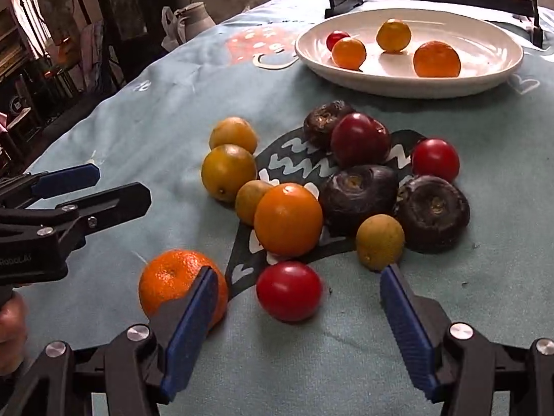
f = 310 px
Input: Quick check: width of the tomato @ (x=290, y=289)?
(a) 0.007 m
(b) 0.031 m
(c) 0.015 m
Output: b
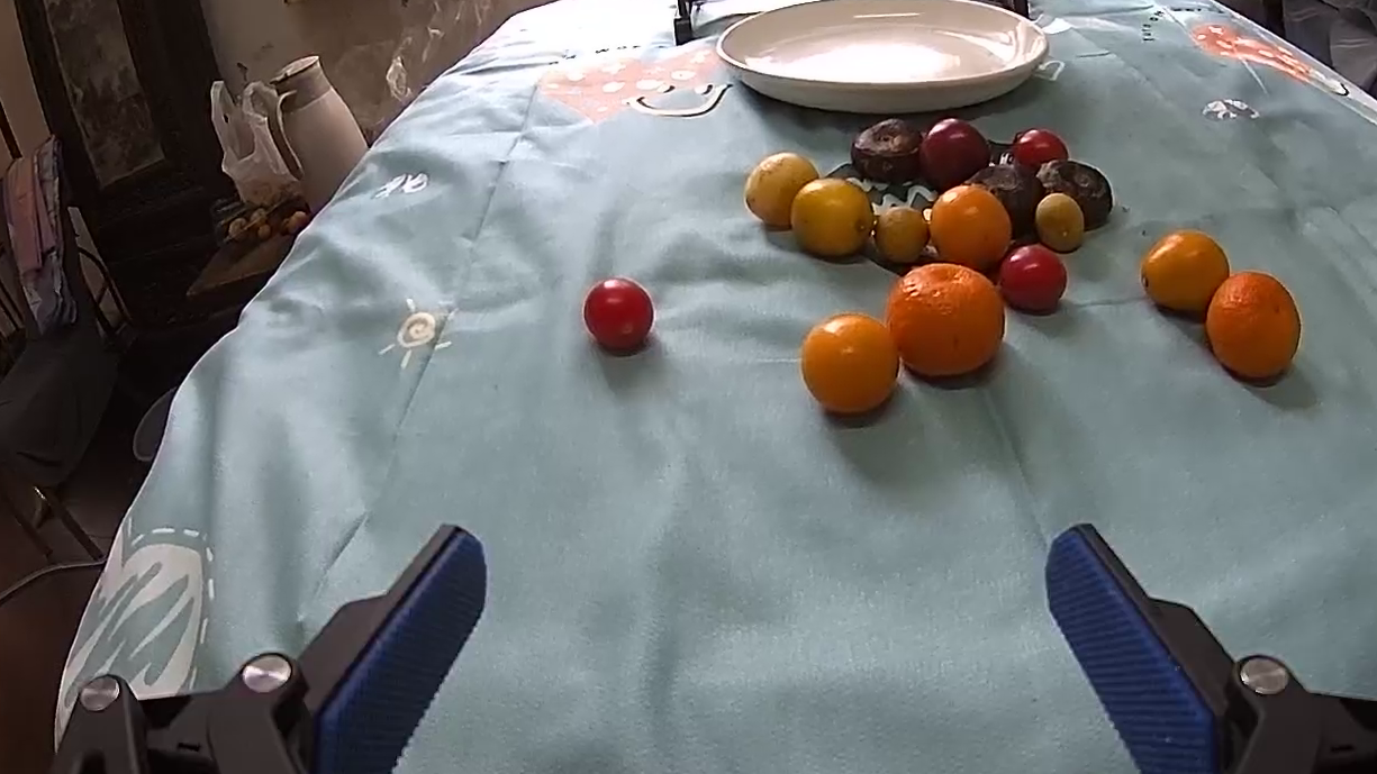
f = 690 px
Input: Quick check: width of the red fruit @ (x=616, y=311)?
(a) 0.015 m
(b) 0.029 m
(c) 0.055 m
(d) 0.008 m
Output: b
